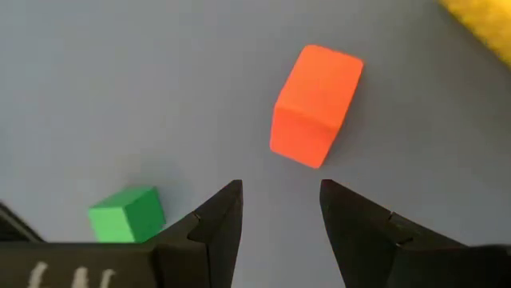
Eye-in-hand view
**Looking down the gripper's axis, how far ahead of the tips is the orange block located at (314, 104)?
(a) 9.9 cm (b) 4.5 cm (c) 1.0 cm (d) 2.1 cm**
d

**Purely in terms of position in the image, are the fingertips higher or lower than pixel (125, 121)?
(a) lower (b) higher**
a

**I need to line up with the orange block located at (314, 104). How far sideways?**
right 1.5 cm

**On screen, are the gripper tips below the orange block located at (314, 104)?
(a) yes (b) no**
a

